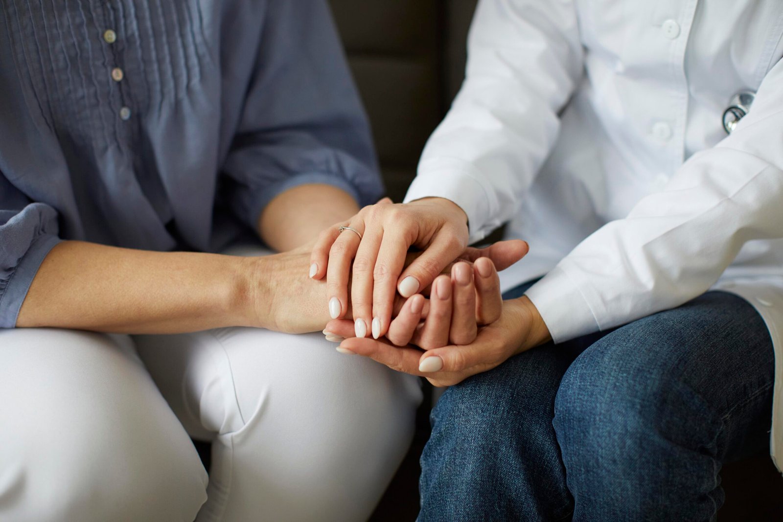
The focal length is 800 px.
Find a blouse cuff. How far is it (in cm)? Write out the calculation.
Position in the image: (292, 183)
Endpoints: (246, 202), (348, 181)
Apparent size = sqrt((348 - 246)^2 + (202 - 181)^2) = 104 px
Physical size ≈ 8.0 cm
Depth = focal length * physical size / apparent size = 800 * 8.0 / 104 = 61.5 cm
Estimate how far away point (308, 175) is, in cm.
61.9
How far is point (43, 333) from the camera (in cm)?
47.7
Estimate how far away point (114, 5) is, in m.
0.524
